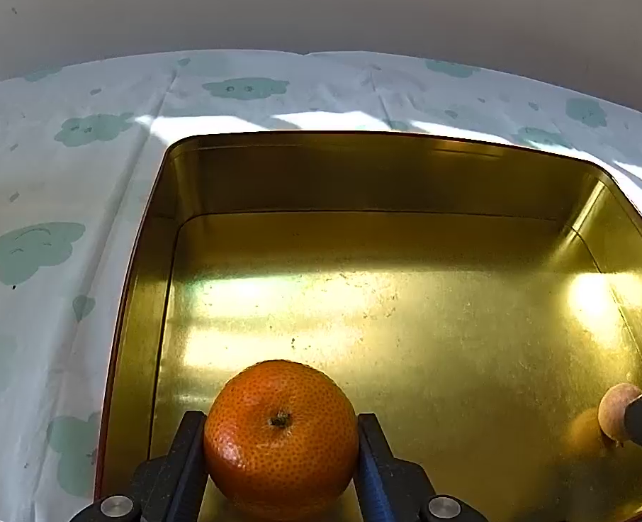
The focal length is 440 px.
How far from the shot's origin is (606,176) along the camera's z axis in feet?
0.68

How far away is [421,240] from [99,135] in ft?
0.76

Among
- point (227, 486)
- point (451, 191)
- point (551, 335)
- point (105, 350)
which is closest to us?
point (227, 486)

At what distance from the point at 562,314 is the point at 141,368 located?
19.6 centimetres

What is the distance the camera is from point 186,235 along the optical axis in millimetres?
209

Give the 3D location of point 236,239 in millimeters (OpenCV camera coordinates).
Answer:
(-41, -11, 211)

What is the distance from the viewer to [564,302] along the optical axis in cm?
20.4

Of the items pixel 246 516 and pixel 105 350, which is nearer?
pixel 246 516

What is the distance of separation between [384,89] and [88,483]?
1.114 feet

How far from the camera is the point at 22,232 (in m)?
0.21

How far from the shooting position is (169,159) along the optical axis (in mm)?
175

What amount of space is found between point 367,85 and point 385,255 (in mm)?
197

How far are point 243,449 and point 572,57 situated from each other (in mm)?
657

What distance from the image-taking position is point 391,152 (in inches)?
8.05

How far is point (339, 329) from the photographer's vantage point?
7.11 inches

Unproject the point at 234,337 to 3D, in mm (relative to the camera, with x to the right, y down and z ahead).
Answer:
(-35, 31, 173)

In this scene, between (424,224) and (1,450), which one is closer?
(1,450)

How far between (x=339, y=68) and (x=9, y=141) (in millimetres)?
286

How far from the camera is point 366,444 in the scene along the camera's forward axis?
95mm

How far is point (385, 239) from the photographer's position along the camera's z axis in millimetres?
219

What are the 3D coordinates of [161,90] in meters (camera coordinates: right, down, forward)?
(-0.127, -0.144, 0.324)

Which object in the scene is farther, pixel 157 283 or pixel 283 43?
pixel 283 43

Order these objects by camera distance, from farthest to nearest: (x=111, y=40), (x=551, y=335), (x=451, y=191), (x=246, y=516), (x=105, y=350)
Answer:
(x=111, y=40) → (x=451, y=191) → (x=551, y=335) → (x=105, y=350) → (x=246, y=516)
